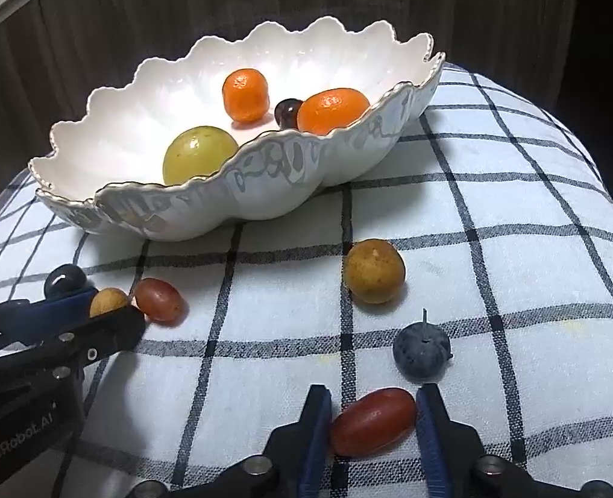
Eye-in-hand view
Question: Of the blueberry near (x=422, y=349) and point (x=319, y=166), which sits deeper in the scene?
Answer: Point (x=319, y=166) is deeper.

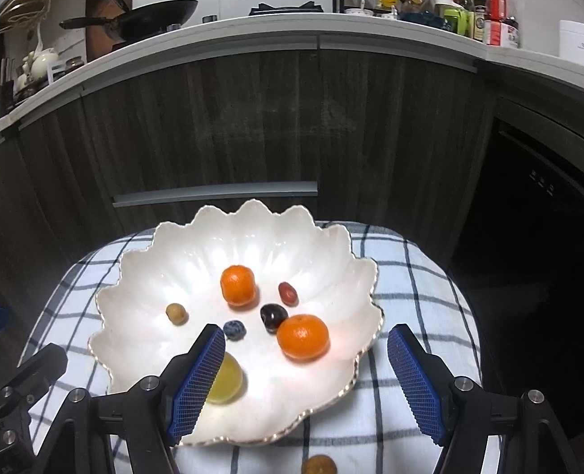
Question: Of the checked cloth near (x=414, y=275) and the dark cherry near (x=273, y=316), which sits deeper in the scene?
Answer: The checked cloth is deeper.

